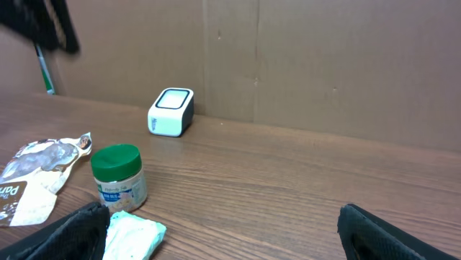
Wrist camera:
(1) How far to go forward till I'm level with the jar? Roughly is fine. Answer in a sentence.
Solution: For the fingertips to be even with the jar, the arm must advance 20 cm.
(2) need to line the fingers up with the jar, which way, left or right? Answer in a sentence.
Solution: The side of the gripper that the jar is on is the left.
